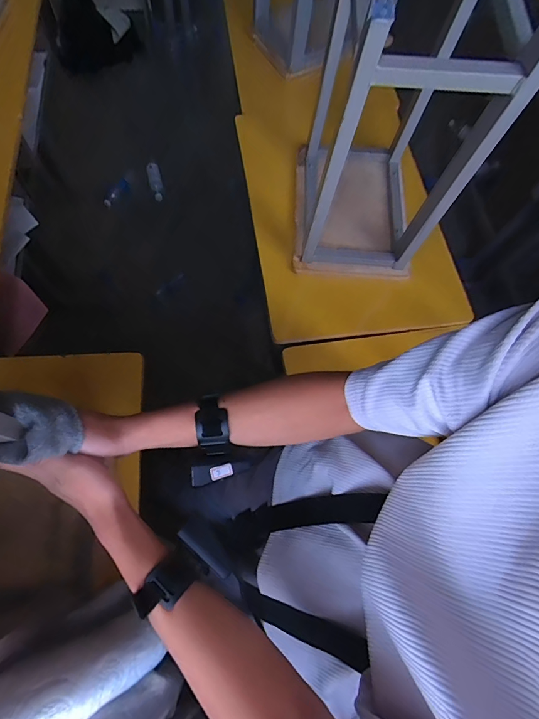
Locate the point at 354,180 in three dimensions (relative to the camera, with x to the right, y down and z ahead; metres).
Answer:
(0.164, -0.355, 0.763)

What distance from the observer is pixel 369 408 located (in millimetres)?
373

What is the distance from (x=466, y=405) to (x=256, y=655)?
281 millimetres

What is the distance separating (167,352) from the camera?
1.510 m

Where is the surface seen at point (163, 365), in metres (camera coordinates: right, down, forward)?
(-0.434, 0.029, 1.458)

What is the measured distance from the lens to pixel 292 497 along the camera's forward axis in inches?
19.00

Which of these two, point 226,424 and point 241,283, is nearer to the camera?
point 226,424

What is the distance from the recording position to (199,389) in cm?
147.5

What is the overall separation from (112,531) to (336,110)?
0.771 m

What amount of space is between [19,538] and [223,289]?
1256mm

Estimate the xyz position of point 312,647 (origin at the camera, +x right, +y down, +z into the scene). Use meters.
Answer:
(0.045, 0.323, 0.408)

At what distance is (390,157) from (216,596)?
86.7 cm

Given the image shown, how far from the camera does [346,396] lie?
40.0 centimetres

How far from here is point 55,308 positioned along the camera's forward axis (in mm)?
1280

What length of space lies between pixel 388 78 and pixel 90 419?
485 millimetres

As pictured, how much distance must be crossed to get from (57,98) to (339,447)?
189.6cm

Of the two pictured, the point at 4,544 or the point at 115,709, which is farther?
the point at 4,544

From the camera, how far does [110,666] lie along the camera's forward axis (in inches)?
13.92

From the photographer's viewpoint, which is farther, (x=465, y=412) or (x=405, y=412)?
(x=405, y=412)

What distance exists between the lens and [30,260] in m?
1.221

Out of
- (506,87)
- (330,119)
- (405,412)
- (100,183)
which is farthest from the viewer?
(100,183)

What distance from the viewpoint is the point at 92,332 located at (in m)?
1.344

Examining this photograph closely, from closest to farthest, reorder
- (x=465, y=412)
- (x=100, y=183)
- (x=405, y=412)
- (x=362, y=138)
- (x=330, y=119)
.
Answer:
(x=465, y=412), (x=405, y=412), (x=330, y=119), (x=362, y=138), (x=100, y=183)
